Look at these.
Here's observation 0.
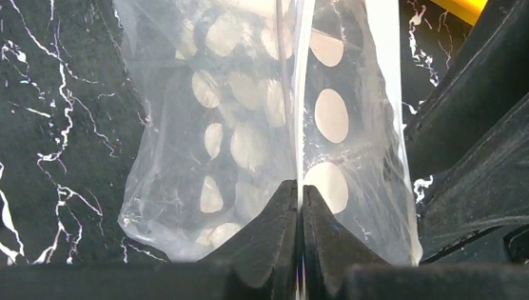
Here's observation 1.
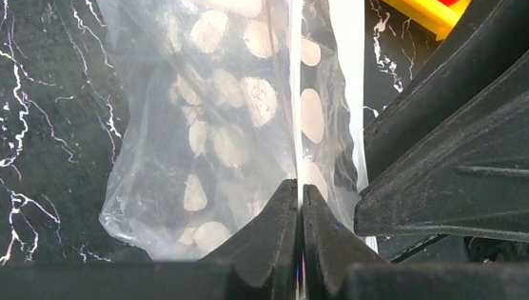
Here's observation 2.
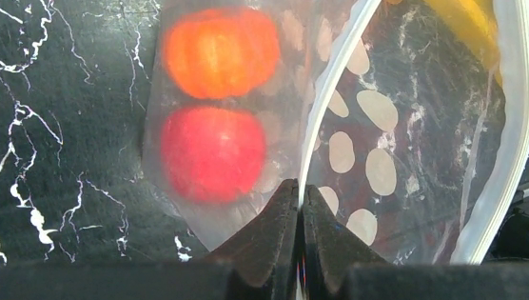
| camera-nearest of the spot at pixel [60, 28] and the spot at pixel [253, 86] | spot at pixel [253, 86] |
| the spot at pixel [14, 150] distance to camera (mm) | 317 |
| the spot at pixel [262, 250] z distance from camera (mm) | 86 |
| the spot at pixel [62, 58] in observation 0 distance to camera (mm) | 341 |
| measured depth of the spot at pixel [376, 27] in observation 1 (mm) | 381 |
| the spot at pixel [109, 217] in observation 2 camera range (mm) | 346 |
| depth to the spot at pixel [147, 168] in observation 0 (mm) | 350 |
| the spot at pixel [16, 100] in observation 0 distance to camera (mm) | 341 |
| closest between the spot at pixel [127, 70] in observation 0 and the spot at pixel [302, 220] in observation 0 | spot at pixel [302, 220] in observation 0 |
